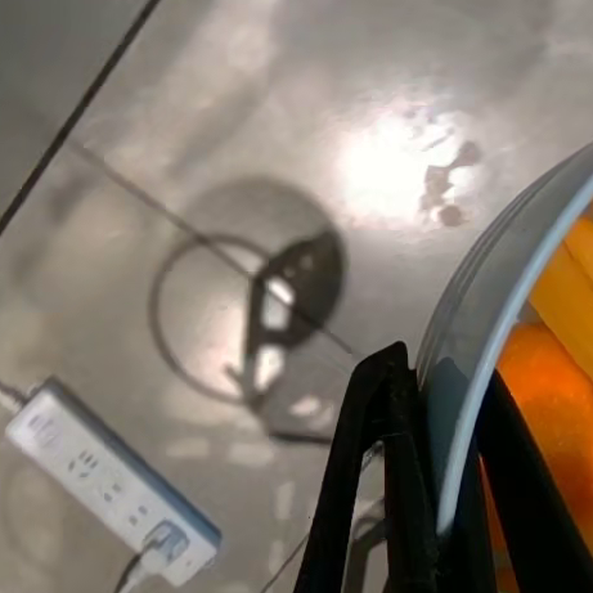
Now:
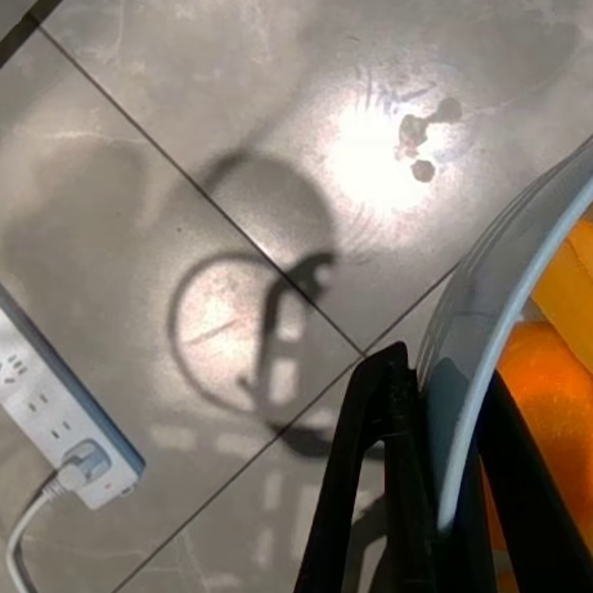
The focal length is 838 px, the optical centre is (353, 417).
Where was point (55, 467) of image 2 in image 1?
[137, 552]
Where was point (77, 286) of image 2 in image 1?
[135, 375]
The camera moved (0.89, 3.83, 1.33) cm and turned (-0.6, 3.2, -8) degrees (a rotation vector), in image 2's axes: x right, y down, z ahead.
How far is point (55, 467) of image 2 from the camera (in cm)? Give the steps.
Match in image 1: (137, 552)
Lens distortion: small
Without the rotation = (137, 552) rotated by (0.6, -3.2, 8) degrees = (70, 510)
Shift in y = 510 − 467 = 43 px
Pixels from centre = 510 − 417 = 93 px
Depth = (focal length × move down − pixels from centre × move ahead) / shift = (838 × 3.83 − 93 × 1.33) / 43 = (3209.54 − 123.69) / 43 = 3085.85 / 43 = 71.8 cm
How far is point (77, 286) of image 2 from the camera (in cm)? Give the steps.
Match in image 1: (135, 375)
Lens distortion: small
Without the rotation = (135, 375) rotated by (0.6, -3.2, 8) degrees = (93, 332)
Shift in y = 332 − 286 = 46 px
Pixels from centre = 332 − 417 = -85 px
Depth = (focal length × move down − pixels from centre × move ahead) / shift = (838 × 3.83 − (-85) × 1.33) / 46 = (3209.54 − (-113.05)) / 46 = 3322.59 / 46 = 72.2 cm
